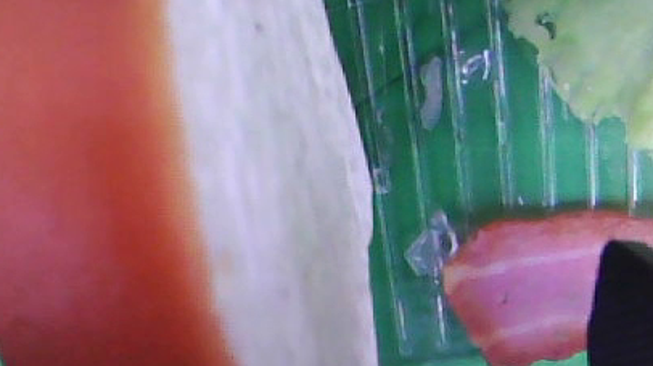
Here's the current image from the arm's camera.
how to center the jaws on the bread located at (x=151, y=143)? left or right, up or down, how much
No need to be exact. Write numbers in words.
one centimetre left / five centimetres up

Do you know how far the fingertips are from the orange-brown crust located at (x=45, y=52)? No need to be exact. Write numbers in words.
seven centimetres

